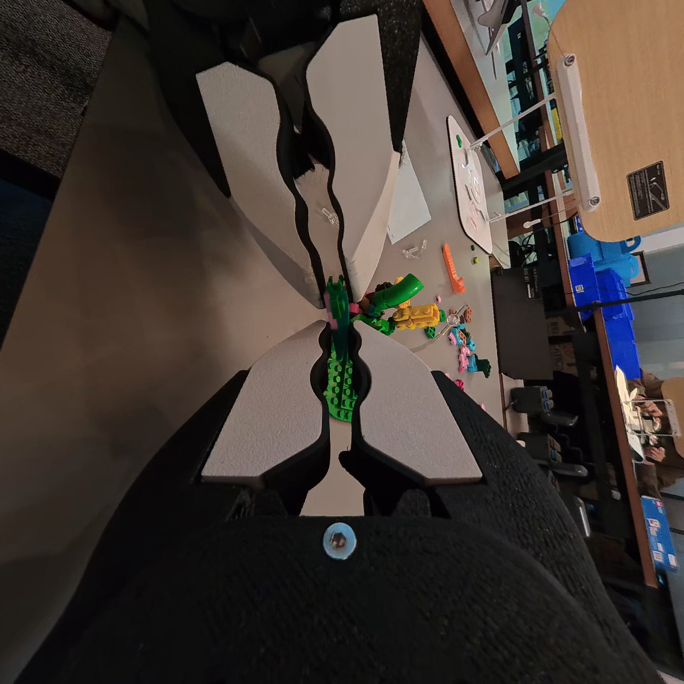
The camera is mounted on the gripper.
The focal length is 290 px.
depth of the spot at column 656, row 620
In centimeters, please. 249.4 centimetres.
Which would the camera see as farther away: the spot at column 245, row 79 or the spot at column 642, row 190? The spot at column 642, row 190.
Which has the lower depth value, the spot at column 535, row 542 or the spot at column 17, row 160? The spot at column 535, row 542.
distance from camera to the spot at column 324, row 54, in centimeters? 9.5 centimetres.
the depth at the spot at column 406, row 359, in centimeters? 10.1 centimetres.
